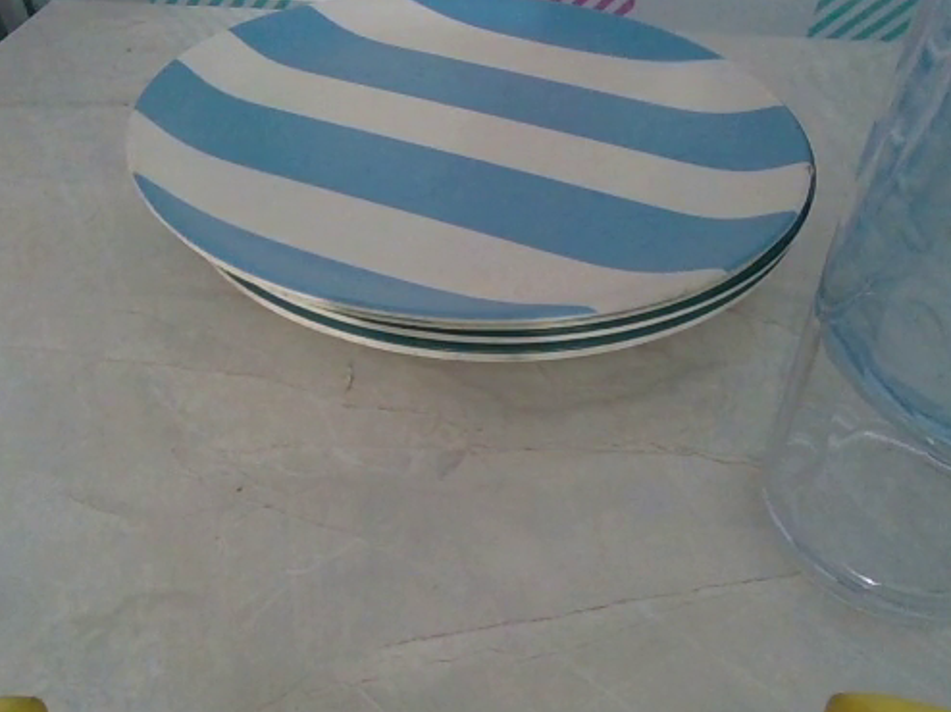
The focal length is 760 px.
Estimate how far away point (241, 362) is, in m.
0.22
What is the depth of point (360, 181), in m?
0.21
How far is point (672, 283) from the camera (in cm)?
17.9
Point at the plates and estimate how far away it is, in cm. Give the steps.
Pixel: (459, 164)
Edges: (131, 174), (815, 174)
Apparent span = 815 - 131 = 684 px
True span ≈ 18.9 cm
Distance from the camera = focal length * true span / apparent span = 760 * 18.9 / 684 = 21.0 cm
